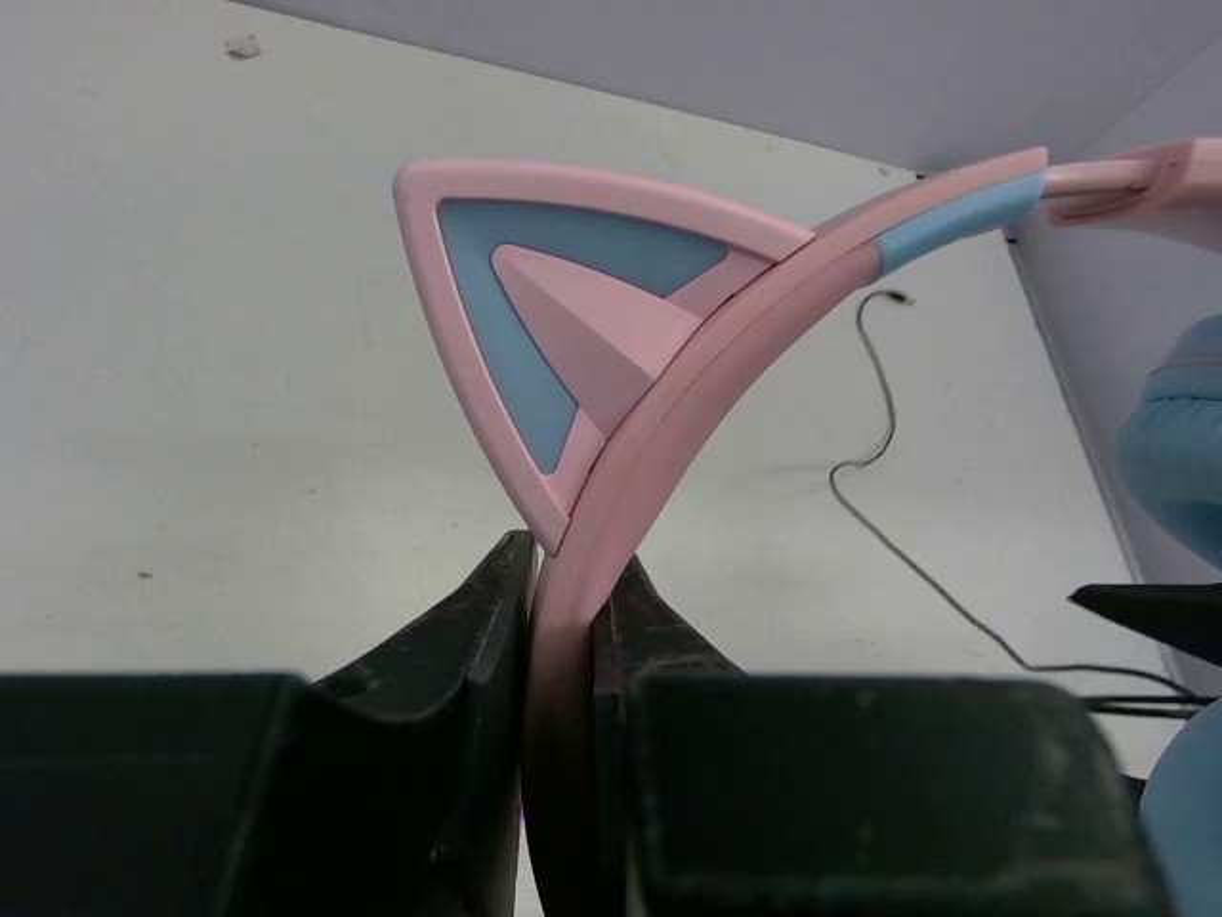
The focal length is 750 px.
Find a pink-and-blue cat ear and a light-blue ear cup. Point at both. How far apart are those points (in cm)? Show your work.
Pink-and-blue cat ear: at (566, 277), depth ≈ 9.6 cm
Light-blue ear cup: at (1169, 447), depth ≈ 12.0 cm
Offset across the image ≈ 9.9 cm
Depth offset = 12.0 - 9.6 = 2.4 cm
Distance = √(offset across the image² + depth offset²) = √(9.9² + 2.4²) = 10.2 cm
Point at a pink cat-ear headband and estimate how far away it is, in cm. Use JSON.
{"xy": [604, 306], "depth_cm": 9.7}
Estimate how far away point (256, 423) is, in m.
0.494
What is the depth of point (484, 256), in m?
0.096
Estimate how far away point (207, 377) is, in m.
0.494
